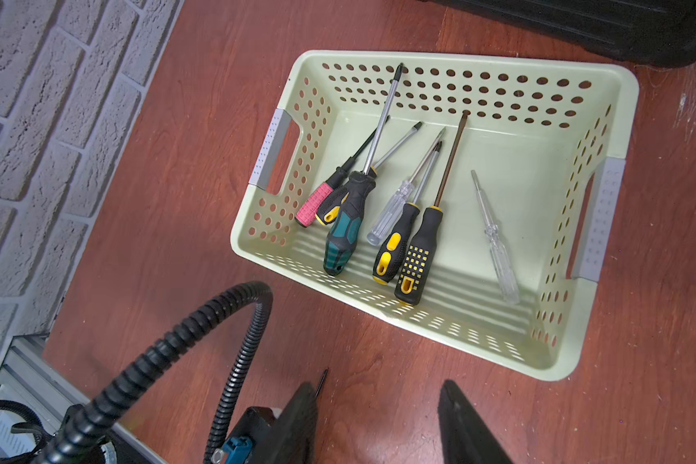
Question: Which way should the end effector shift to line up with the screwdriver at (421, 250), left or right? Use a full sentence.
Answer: Horizontally, the screwdriver at (421, 250) is offset from the gripper to the right.

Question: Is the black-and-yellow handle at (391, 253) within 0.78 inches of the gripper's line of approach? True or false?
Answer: false

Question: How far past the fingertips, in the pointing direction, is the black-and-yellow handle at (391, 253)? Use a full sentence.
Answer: Ignoring sideways offset, the black-and-yellow handle at (391, 253) is ahead of the fingertips along the tool axis by 7 inches.

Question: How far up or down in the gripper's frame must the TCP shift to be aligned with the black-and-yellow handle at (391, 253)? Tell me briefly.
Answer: Move 2 inches down.

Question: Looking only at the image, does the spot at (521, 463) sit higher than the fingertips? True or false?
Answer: False.

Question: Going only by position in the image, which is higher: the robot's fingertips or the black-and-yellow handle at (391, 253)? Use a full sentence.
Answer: The black-and-yellow handle at (391, 253) is higher in the image.

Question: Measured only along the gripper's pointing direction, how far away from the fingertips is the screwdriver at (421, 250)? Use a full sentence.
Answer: The approach depth from the fingertips to the screwdriver at (421, 250) is about 7 inches.

